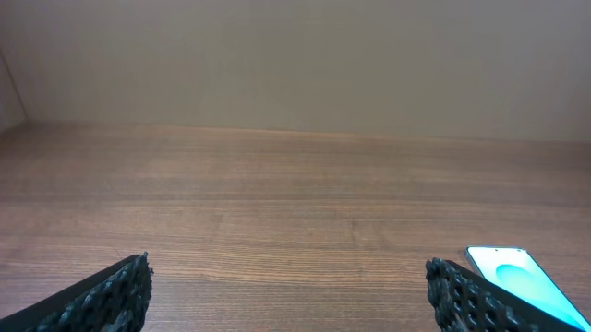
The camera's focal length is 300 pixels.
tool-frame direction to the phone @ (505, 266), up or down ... Down.
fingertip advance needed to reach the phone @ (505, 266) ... 17.2cm.
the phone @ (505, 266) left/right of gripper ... Right.
